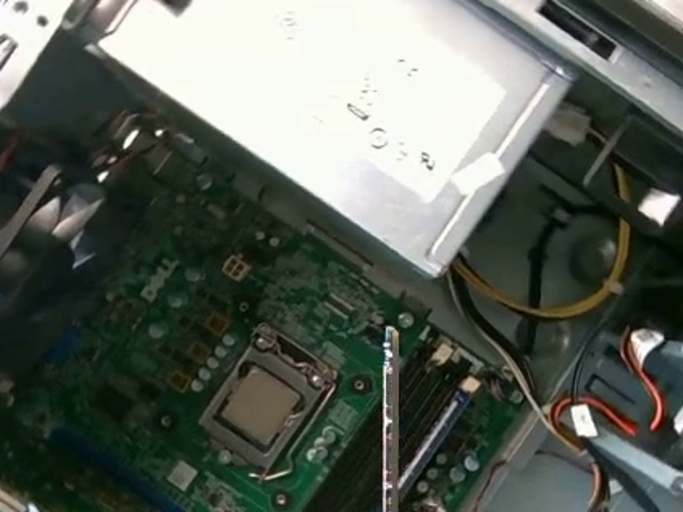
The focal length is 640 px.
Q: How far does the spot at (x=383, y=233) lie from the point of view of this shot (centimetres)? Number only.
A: 20.4
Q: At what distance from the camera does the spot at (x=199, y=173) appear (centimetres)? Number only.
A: 35.0
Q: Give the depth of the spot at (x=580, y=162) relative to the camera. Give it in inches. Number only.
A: 12.4
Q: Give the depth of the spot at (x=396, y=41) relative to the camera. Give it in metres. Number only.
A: 0.207
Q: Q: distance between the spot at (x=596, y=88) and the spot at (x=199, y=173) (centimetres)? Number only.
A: 21.2
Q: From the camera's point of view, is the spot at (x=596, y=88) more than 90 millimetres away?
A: Yes.
